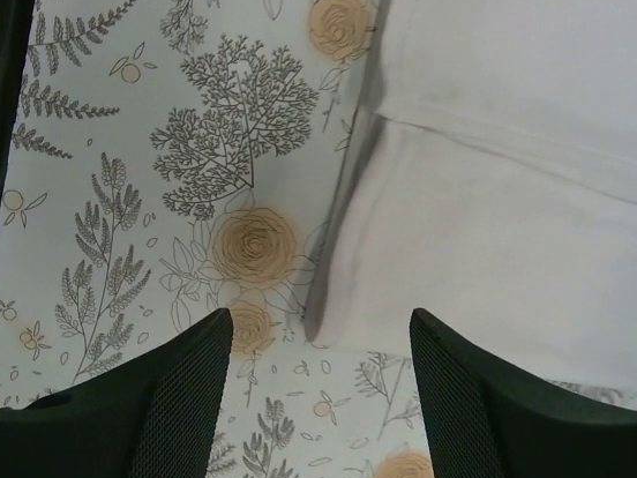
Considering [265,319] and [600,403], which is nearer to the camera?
[600,403]

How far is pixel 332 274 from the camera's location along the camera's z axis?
0.226 metres

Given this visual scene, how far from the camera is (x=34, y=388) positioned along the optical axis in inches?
8.36

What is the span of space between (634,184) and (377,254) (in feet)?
0.490

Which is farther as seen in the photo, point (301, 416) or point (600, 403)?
point (301, 416)

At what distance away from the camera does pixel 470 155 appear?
0.735 ft

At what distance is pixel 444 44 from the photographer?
209 mm

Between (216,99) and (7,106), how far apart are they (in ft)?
0.270

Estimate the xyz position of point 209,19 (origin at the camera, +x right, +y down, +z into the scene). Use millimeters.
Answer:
(-45, -90, 190)

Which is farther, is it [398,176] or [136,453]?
[398,176]

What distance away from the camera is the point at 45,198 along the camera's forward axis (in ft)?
0.637

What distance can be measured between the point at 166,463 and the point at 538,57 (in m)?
0.230

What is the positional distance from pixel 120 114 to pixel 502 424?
0.184 metres

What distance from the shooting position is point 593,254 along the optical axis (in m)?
0.252

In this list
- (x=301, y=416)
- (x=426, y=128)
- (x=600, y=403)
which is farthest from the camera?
(x=301, y=416)

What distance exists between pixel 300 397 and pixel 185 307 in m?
0.079

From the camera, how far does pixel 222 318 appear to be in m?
0.137

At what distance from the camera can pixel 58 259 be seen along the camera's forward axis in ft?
0.659

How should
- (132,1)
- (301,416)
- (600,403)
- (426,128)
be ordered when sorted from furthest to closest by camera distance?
1. (301,416)
2. (426,128)
3. (132,1)
4. (600,403)

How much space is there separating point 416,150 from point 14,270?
0.624 ft

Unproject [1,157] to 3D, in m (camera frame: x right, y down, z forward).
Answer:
(-0.130, -0.033, 0.187)

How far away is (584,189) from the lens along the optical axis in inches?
9.48

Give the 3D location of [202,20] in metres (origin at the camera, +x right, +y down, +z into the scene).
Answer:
(-0.048, -0.090, 0.189)
